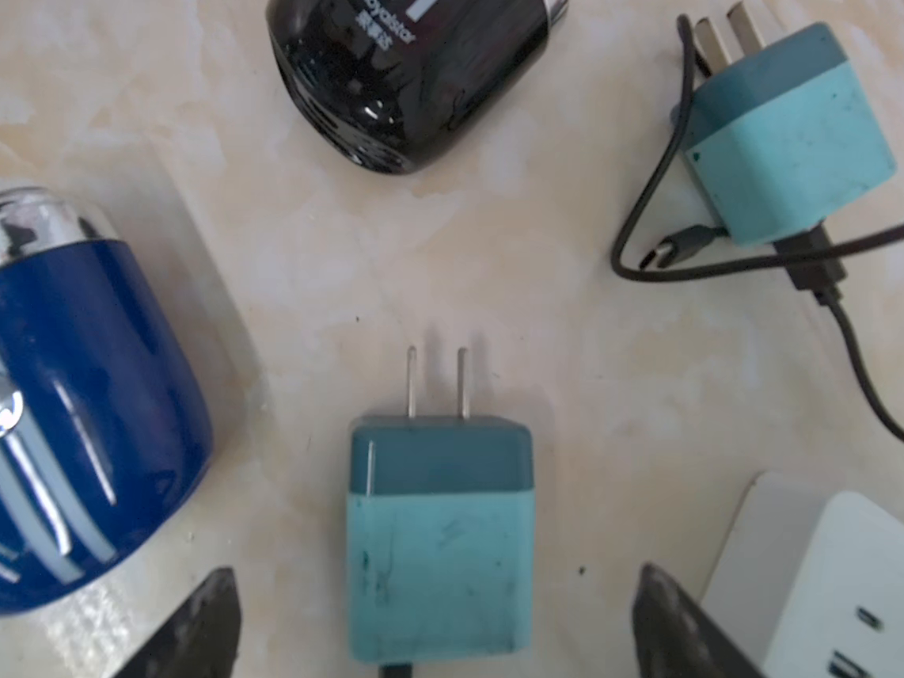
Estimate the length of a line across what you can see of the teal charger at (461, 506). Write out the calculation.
Actual size ≈ 4.0 cm
Endpoints: (347, 505), (533, 508)
Size in the image = √((533 - 347)² + (508 - 505)²) = 186 px
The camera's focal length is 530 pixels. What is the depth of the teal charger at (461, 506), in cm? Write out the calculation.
Depth = focal length × actual size / size in the image = 530 × 4.0 / 186 = 11.4 cm
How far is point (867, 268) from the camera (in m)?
0.172
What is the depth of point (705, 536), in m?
0.150
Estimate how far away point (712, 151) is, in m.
0.149
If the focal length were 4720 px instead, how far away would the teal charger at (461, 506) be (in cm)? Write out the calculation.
Depth = focal length × actual size / size in the image = 4720 × 4.0 / 186 = 101.5 cm
